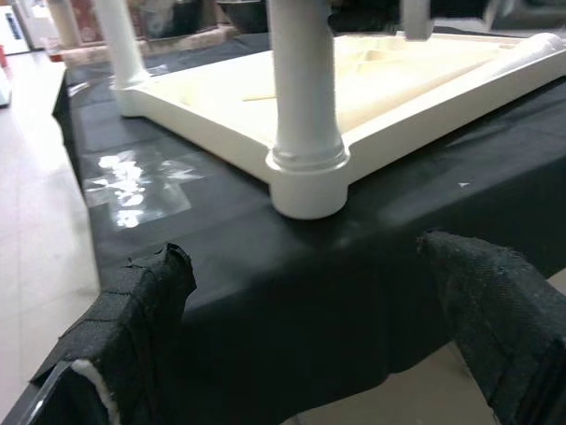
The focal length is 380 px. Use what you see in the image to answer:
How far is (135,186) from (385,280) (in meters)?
0.193

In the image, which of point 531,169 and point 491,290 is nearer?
point 491,290

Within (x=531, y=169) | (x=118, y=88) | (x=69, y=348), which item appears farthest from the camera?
(x=118, y=88)

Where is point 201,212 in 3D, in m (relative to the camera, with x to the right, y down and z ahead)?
(-0.053, 0.000, 0.245)

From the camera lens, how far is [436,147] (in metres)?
0.301

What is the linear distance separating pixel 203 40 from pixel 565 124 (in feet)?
3.616

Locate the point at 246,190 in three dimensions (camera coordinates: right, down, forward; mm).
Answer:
(-26, -16, 267)

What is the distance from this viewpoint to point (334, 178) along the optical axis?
215 mm

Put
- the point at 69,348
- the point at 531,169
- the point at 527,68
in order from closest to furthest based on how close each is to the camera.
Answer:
1. the point at 69,348
2. the point at 531,169
3. the point at 527,68

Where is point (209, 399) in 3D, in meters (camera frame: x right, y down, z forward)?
(-0.035, 0.089, 0.178)

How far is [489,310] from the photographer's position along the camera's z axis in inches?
2.95

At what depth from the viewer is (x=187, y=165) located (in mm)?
311

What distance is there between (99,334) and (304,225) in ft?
0.546

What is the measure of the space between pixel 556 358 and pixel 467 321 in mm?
24

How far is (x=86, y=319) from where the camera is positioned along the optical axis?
68 millimetres

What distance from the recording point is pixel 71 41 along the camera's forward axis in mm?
1058

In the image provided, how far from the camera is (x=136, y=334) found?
0.070 m

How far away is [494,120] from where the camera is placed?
0.337 metres

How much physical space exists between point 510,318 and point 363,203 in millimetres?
171

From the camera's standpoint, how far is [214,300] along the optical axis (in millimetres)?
176

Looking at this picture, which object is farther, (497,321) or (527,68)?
(527,68)

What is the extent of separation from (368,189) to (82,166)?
248 millimetres

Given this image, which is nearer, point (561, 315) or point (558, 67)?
point (561, 315)
